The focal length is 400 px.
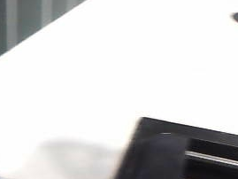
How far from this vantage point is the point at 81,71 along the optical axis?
504 millimetres

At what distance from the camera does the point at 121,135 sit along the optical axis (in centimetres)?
37.9

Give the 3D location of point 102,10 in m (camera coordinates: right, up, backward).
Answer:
(-0.025, 0.120, -0.630)

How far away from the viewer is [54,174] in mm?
322

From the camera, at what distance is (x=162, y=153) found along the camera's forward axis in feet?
1.135

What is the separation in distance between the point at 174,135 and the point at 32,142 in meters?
0.125

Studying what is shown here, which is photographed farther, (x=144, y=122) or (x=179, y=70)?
(x=179, y=70)

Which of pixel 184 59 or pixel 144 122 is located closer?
pixel 144 122

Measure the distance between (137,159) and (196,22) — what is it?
493mm

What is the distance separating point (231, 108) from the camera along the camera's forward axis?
1.489ft

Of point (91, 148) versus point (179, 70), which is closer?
point (91, 148)

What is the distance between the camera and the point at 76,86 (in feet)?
1.523

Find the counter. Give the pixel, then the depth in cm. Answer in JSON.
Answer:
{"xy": [186, 61], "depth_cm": 57.4}

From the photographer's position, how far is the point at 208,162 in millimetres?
366

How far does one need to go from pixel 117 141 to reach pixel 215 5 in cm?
63.7

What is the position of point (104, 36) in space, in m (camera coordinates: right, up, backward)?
(-0.021, 0.081, -0.629)

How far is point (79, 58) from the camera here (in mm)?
543
